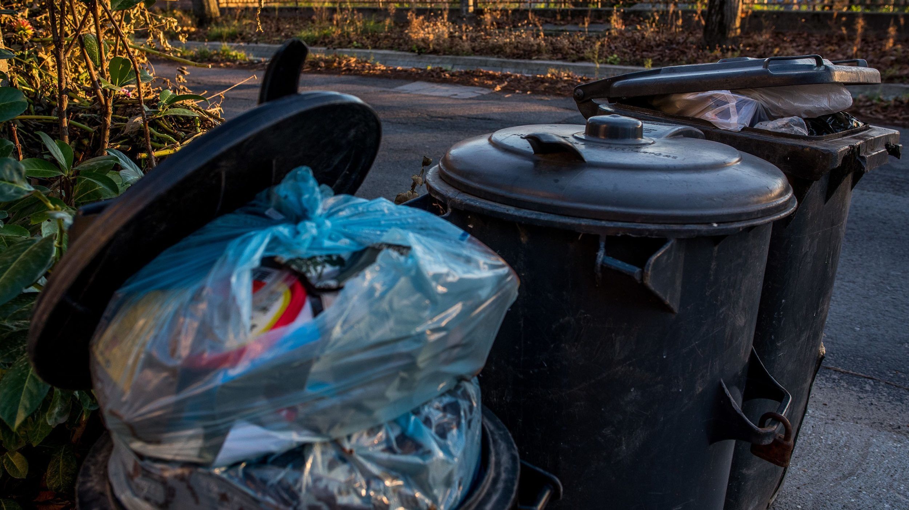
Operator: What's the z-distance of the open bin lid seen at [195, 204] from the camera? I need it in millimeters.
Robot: 940 millimeters
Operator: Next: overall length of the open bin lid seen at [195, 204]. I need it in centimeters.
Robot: 41.9 centimeters
